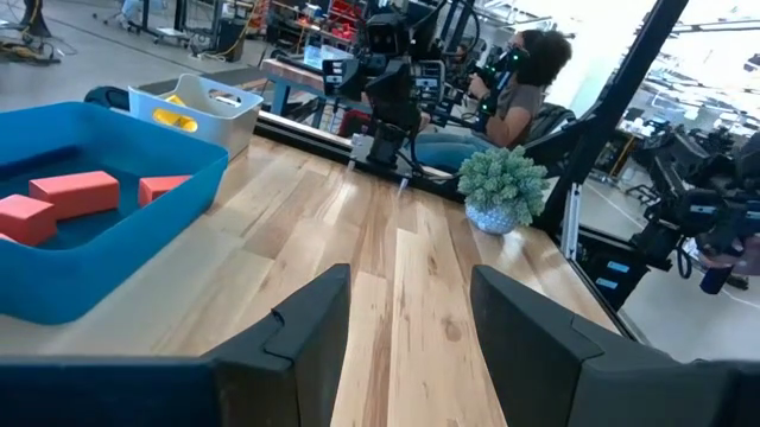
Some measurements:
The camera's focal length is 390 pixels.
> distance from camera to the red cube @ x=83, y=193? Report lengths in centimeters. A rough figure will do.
About 35 cm
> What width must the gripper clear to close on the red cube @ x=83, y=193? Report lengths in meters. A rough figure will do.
About 0.04 m
